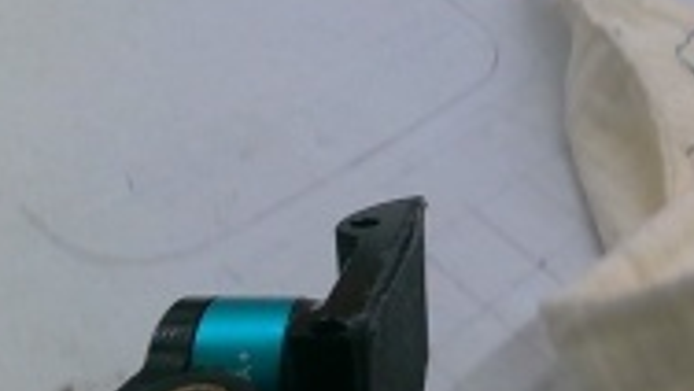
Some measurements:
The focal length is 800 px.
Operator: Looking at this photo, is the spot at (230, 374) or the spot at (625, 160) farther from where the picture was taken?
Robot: The spot at (625, 160).
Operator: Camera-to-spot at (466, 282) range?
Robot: 19.3 cm.
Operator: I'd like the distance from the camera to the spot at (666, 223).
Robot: 17.4 cm.
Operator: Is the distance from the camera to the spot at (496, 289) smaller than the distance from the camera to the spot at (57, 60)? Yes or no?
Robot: Yes.
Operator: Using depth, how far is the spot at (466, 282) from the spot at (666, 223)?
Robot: 5.0 cm.
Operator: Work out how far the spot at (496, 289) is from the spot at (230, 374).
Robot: 12.7 cm.
